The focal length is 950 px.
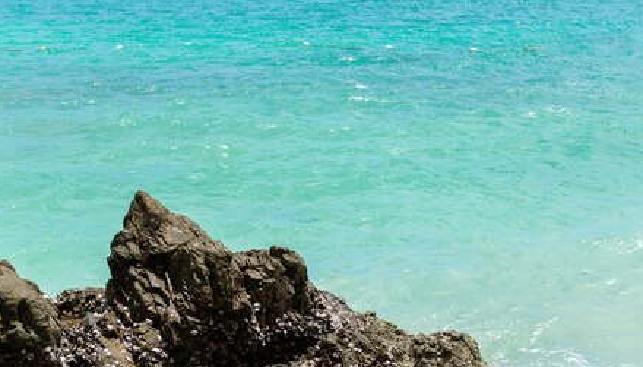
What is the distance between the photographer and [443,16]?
50535mm

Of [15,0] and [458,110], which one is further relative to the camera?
[15,0]

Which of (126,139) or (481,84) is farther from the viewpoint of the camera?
(481,84)

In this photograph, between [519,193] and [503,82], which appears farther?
[503,82]

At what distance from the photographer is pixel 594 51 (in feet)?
121

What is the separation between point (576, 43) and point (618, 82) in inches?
402

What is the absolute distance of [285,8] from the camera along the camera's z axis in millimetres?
56756

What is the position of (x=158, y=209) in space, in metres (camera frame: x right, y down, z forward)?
(-1.53, 0.25, 8.96)

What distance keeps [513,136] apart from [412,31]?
2212 cm

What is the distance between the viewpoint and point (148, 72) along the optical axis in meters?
31.8

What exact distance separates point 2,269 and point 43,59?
2793cm

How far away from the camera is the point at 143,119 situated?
24.2 meters

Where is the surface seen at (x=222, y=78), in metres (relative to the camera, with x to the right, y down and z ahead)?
(-3.15, -3.37, 30.34)

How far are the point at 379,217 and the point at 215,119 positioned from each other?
8546mm

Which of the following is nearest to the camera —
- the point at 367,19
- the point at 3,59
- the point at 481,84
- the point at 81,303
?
the point at 81,303

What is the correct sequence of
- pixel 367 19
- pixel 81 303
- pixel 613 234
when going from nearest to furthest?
pixel 81 303, pixel 613 234, pixel 367 19

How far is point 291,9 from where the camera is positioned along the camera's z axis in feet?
183

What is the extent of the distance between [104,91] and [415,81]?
9544 millimetres

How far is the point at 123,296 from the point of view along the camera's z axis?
8.68 meters

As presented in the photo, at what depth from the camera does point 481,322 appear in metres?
12.3

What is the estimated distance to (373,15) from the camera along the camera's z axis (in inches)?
2035

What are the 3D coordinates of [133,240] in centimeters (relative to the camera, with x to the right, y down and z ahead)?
(-175, 53, 889)

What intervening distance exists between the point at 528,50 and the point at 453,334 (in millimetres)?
28181
